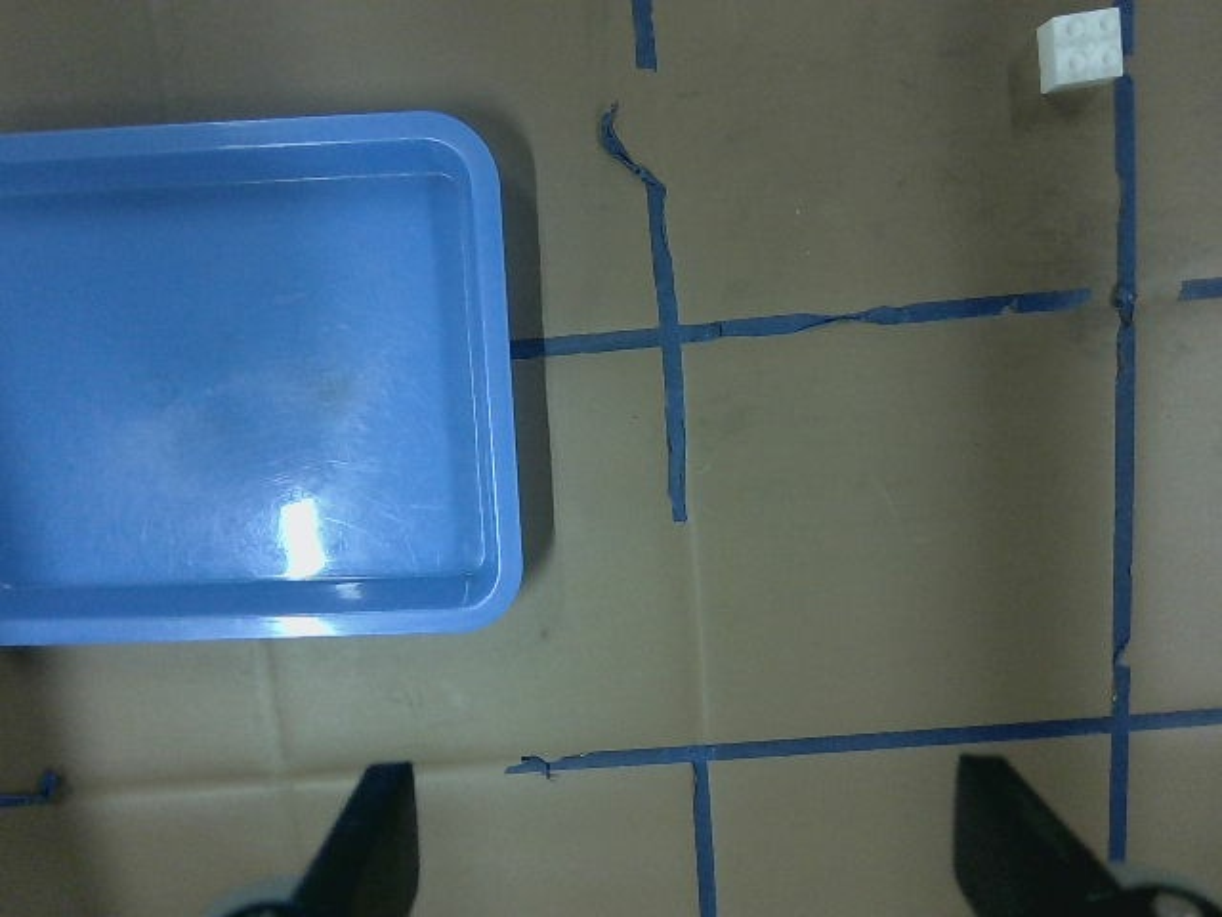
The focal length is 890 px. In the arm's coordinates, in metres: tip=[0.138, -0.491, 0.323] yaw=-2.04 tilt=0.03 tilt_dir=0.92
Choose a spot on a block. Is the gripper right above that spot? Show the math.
Block: at (1079, 46)
Spot straight below the gripper: (658, 500)
Offset right in the picture ≈ 0.205 m
Offset up in the picture ≈ 0.222 m
Picture right, in the arm's axes = (cos(yaw), sin(yaw)) = (cos(-2.04), sin(-2.04)) = (-0.452, -0.892)
Picture up, in the arm's axes = (-sin(yaw), cos(yaw)) = (0.892, -0.452)
Move = offset right × picture right + offset up × picture up = 0.205 × (-0.452, -0.892) + 0.222 × (0.892, -0.452) = (0.105, -0.283) m
Goal = tip + move = (0.138, -0.491) + (0.105, -0.283) = (0.243, -0.774) m
Length of the move = √(0.105² + (-0.283)²) = 0.302 m
Lined up (within 0.02 m)? 0.302 ≥ 0.02, so no
